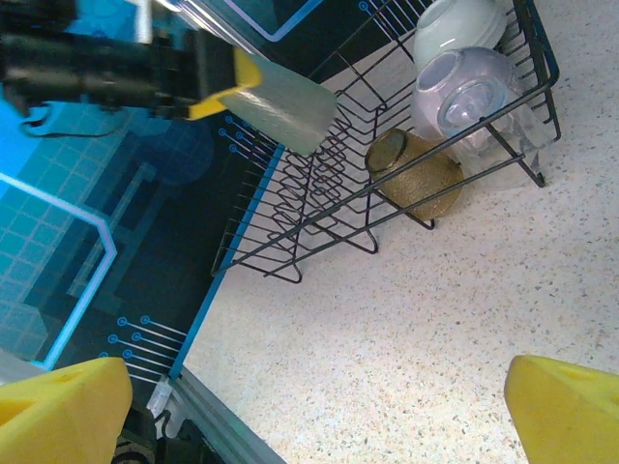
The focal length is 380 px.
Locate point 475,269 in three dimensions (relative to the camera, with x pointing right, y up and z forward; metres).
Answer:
(0.150, -0.030, 0.344)

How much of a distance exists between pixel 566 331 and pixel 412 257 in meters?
0.17

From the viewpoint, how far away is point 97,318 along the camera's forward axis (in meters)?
0.73

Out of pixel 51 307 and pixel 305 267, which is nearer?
pixel 305 267

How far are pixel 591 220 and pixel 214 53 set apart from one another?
337 millimetres

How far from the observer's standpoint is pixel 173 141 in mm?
816

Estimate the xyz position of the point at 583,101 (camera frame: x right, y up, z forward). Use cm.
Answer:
(24.8, 12.3, 34.0)

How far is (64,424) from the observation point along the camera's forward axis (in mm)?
71

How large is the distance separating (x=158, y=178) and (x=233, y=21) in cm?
39.2

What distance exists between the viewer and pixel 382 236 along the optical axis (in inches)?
18.35

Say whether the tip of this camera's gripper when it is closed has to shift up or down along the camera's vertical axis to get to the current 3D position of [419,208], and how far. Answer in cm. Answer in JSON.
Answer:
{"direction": "up", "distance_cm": 6.1}

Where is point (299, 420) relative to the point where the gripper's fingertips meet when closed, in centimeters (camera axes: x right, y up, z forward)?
(-1.4, -17.2, 32.8)

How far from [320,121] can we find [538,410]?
1.181 feet

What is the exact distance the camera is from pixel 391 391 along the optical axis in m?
0.35

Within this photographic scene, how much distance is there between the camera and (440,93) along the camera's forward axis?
0.36 m

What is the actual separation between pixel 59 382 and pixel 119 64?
31.7 cm

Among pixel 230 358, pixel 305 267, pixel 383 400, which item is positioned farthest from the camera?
pixel 230 358

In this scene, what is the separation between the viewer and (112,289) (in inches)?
29.33

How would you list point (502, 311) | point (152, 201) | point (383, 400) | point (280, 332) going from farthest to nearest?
point (152, 201) → point (280, 332) → point (383, 400) → point (502, 311)

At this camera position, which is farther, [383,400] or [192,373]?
[192,373]

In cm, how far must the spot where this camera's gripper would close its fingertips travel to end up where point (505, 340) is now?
25.4

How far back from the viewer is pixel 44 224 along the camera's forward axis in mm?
684

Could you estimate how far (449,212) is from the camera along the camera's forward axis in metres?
0.40

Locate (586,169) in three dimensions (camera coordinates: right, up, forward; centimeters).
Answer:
(22.7, 5.5, 30.8)

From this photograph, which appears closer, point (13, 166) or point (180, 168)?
point (13, 166)

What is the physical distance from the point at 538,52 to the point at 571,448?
0.870ft

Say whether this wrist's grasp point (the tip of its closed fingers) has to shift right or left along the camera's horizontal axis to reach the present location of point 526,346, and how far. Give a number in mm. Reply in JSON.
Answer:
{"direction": "right", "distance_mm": 159}
